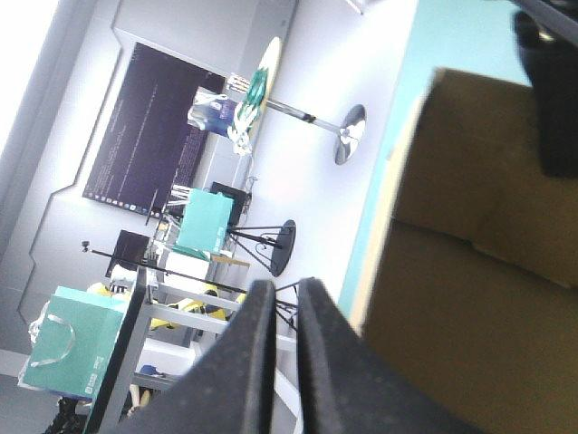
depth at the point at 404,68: 68 cm
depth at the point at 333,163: 305 cm
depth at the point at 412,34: 69 cm
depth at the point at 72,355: 146 cm
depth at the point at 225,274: 449 cm
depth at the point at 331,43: 390 cm
